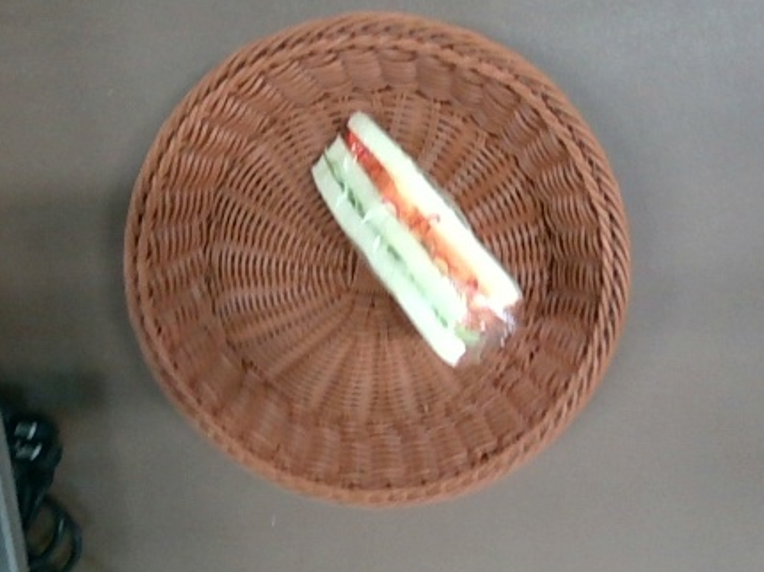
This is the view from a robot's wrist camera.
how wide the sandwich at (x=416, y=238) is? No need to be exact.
The sandwich at (x=416, y=238): about 52 millimetres.
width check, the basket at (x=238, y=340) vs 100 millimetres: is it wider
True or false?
true
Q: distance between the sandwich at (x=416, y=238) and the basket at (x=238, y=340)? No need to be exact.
~165 millimetres
